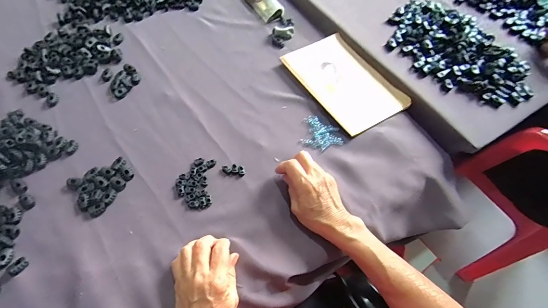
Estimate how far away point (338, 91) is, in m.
0.509
